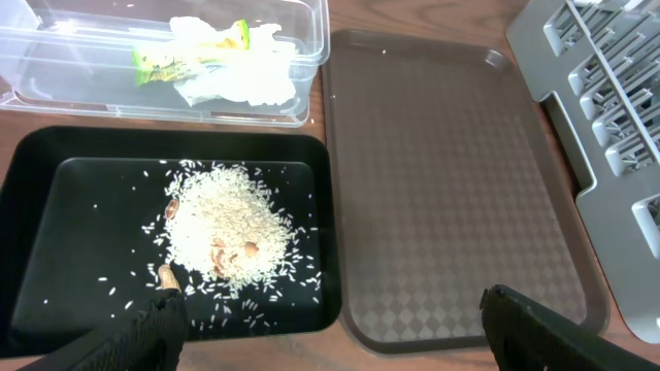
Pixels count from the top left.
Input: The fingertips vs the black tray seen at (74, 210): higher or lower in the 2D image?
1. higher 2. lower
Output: 2
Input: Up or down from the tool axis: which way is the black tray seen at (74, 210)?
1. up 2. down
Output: 2
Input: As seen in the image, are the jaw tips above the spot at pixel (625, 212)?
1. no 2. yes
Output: 1
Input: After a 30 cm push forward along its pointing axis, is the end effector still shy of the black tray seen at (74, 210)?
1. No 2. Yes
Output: 1
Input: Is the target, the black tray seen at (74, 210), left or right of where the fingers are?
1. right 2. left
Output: 2
